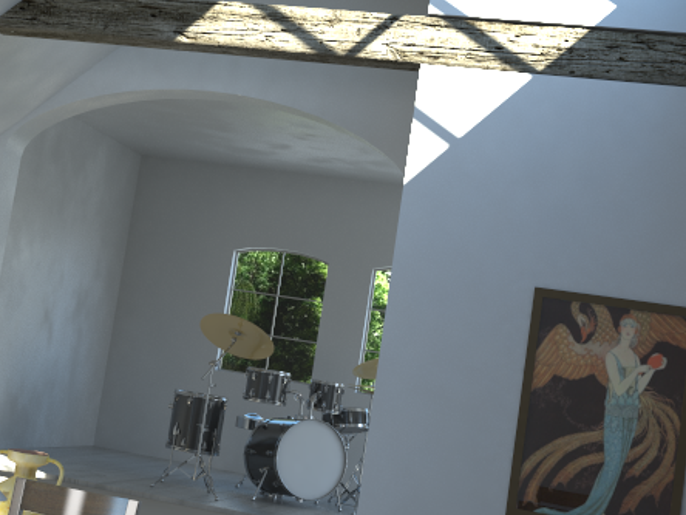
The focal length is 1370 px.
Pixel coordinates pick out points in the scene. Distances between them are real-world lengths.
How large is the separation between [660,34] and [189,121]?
555 centimetres

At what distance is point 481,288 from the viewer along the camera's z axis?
6.52 metres

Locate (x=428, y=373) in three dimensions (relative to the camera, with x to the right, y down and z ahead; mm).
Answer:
(394, 539, 6521)

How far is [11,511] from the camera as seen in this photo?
4734 mm

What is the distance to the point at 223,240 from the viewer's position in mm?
13494

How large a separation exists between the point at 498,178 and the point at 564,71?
0.59 metres

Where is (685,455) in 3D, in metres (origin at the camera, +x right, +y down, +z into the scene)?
(1.49, 0.86, 6.26)

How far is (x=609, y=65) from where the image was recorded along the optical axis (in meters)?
6.55

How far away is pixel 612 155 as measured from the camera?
6479 mm

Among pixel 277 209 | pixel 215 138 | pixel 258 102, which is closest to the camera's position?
pixel 258 102

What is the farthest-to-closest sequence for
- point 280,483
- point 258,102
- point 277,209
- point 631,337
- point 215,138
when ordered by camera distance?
point 277,209, point 215,138, point 280,483, point 258,102, point 631,337

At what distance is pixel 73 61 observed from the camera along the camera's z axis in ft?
26.8

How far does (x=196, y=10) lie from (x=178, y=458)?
718cm

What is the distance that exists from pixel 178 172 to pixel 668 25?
7.83 metres

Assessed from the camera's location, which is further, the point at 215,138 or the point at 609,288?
the point at 215,138

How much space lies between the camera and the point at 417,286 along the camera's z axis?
21.6 feet

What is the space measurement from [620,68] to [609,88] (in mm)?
111

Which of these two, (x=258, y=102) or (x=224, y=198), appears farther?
(x=224, y=198)

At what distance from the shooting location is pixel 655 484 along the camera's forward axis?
628cm

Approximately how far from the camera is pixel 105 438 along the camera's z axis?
44.2ft

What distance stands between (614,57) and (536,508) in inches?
82.8

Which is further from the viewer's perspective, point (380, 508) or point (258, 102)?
point (258, 102)

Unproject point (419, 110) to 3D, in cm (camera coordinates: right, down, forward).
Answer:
(37, -71, 667)
